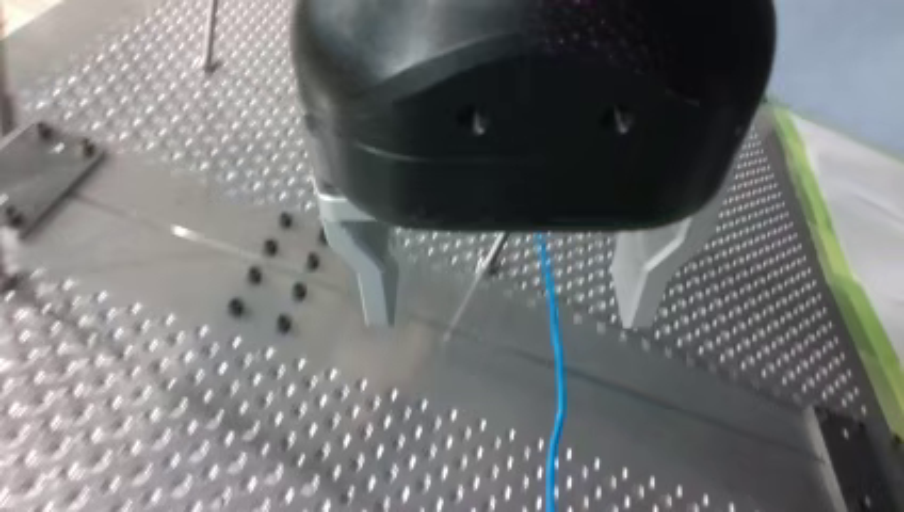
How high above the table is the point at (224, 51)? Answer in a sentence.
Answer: The point at (224, 51) is 0.0 cm above the table.
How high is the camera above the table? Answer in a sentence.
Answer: The lens's height over the table is 32.9 cm.
